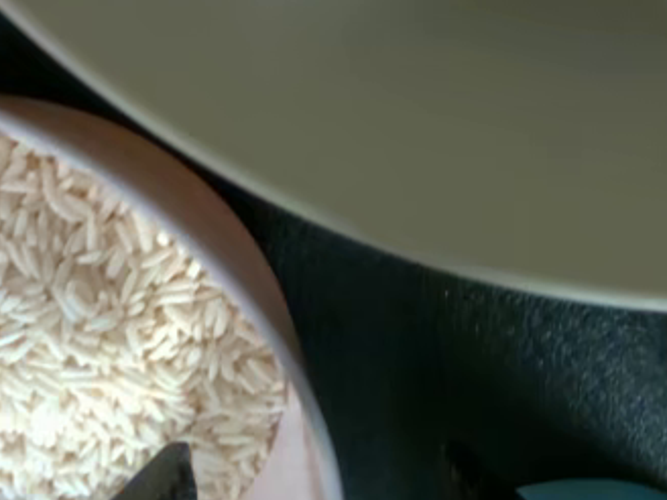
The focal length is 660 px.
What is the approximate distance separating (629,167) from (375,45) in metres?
0.036

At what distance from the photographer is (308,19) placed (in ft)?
0.283

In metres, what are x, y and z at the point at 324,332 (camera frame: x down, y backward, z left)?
(0.016, -0.128, 0.002)

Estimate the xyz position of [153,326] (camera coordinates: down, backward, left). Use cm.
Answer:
(1.3, -11.3, 3.1)

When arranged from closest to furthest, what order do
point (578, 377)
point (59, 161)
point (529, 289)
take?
point (529, 289) → point (59, 161) → point (578, 377)

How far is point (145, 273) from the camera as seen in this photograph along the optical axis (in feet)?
0.363

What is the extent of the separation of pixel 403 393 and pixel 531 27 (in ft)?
0.239

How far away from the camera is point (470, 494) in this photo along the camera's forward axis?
75 mm

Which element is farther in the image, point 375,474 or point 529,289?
point 375,474

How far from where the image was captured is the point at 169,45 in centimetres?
7.1

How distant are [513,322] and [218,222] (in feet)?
0.195

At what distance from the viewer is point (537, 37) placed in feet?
0.314

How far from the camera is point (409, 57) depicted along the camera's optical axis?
0.290 feet

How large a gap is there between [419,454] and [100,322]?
0.071m

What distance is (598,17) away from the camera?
0.098 metres

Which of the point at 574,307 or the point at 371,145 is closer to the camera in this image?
the point at 371,145

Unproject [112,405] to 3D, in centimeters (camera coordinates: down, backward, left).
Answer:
(2.8, -11.8, 4.0)

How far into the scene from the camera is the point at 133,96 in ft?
0.211

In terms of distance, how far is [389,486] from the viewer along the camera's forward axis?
0.466 feet

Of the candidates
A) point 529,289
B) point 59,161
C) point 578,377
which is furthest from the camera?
point 578,377

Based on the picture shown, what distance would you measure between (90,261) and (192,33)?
5.0 centimetres

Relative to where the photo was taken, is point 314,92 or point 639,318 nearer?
point 314,92
